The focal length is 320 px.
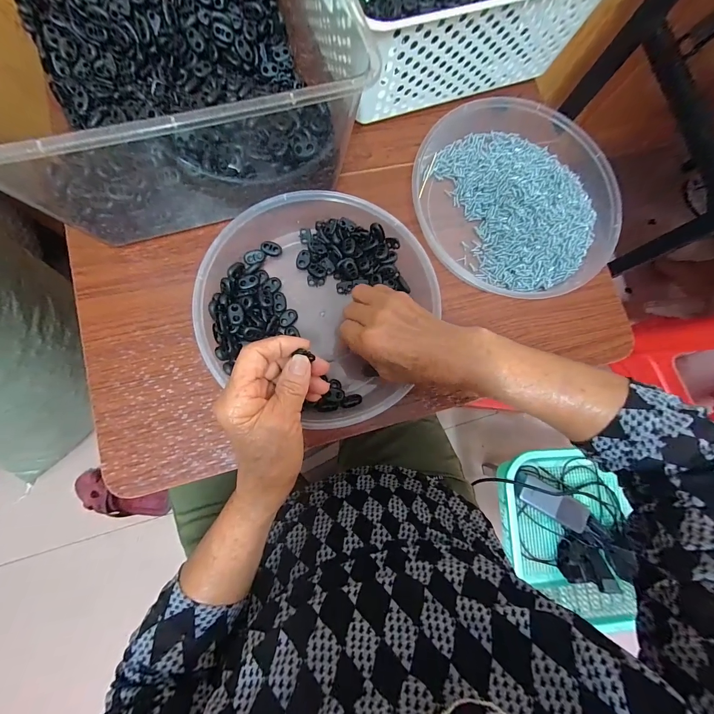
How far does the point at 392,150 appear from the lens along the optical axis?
1.276 feet

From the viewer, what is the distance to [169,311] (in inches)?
12.99

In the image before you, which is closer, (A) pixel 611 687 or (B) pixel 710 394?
(A) pixel 611 687

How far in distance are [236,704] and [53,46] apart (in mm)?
597

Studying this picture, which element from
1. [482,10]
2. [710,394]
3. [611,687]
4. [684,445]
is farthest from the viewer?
[710,394]

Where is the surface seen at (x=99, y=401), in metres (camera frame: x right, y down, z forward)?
(-0.246, 0.042, 0.308)

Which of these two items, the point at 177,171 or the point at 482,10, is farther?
the point at 482,10

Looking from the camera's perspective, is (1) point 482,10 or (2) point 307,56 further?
(2) point 307,56

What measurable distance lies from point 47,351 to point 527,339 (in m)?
0.706

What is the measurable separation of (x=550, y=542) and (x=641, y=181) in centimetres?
123.8

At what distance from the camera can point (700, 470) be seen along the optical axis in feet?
0.693

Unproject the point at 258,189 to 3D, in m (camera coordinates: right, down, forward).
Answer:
(-0.095, -0.162, 0.311)

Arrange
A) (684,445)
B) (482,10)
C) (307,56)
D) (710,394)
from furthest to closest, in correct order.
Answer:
(710,394) > (307,56) > (482,10) > (684,445)

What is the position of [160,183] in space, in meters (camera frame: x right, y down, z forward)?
(-0.164, -0.144, 0.267)

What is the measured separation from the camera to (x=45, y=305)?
495 millimetres

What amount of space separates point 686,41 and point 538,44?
0.382 metres

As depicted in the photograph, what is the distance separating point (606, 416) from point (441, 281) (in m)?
0.203

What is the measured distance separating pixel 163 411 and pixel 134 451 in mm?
44

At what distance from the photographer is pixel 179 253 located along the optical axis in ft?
1.108

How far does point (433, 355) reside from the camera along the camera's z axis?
25.3cm

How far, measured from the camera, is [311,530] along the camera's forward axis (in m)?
0.323

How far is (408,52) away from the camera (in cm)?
31.2

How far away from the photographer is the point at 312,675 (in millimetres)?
198
